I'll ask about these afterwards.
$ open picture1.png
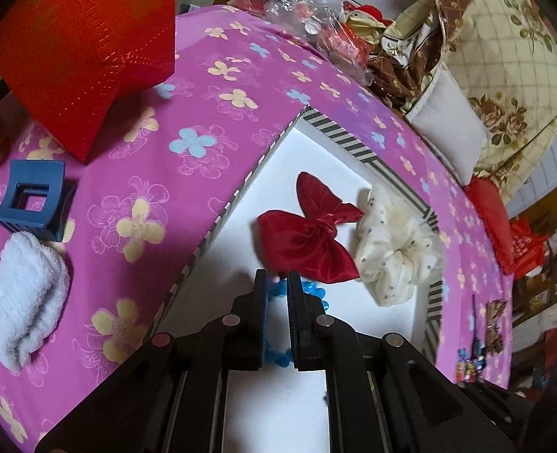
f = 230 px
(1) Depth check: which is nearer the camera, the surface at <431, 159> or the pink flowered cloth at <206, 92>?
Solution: the pink flowered cloth at <206, 92>
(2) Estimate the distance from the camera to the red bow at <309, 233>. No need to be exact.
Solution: ~162mm
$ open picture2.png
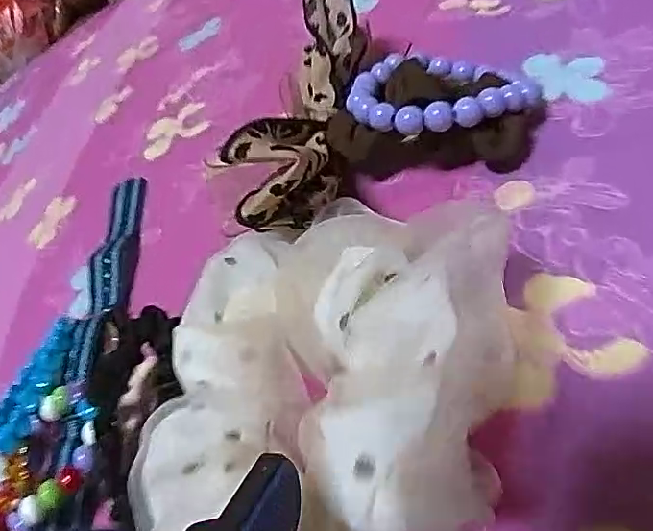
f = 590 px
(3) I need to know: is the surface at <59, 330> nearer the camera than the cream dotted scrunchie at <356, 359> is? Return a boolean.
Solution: false
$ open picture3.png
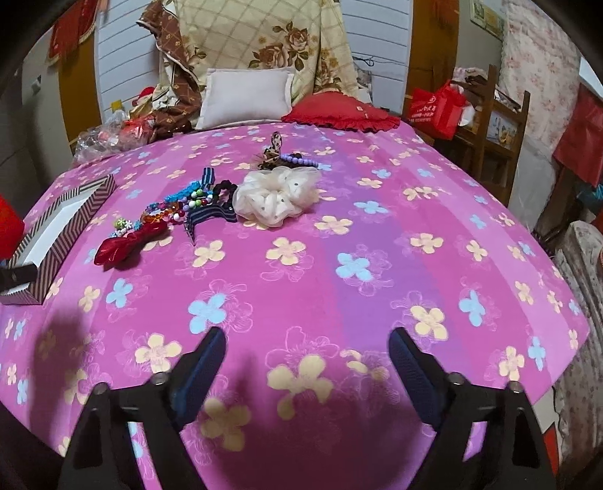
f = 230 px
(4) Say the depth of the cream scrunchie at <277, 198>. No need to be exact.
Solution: ~268mm
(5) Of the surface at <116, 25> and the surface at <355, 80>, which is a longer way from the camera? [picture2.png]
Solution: the surface at <116, 25>
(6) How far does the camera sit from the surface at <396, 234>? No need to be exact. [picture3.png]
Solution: ~271mm
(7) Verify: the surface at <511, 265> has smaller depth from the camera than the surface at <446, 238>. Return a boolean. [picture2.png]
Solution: false
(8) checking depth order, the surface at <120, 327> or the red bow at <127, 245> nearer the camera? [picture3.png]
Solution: the surface at <120, 327>
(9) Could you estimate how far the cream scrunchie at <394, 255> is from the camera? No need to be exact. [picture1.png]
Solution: ~183mm
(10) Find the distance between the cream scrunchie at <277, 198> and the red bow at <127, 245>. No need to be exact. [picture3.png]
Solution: ~189mm
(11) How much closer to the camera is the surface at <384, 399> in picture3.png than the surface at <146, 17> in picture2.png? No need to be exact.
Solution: 374mm
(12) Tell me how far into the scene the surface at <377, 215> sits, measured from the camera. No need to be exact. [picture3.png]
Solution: ~299mm
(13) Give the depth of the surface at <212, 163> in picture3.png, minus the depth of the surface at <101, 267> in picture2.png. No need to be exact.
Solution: 187mm
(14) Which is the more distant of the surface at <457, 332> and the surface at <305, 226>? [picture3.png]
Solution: the surface at <305, 226>
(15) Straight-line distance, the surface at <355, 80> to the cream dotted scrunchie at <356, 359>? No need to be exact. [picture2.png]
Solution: ~142mm
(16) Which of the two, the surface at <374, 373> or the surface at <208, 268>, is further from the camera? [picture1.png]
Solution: the surface at <208, 268>
